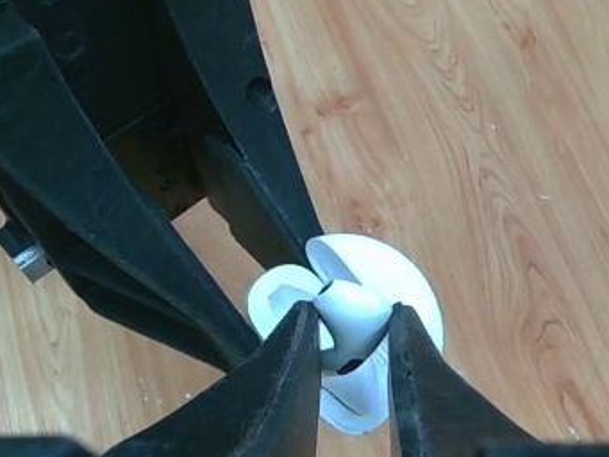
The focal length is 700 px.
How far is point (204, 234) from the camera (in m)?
0.41
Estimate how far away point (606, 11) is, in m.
0.60
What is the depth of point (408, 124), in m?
0.49
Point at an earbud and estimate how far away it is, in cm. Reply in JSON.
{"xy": [358, 315], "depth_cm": 13.8}
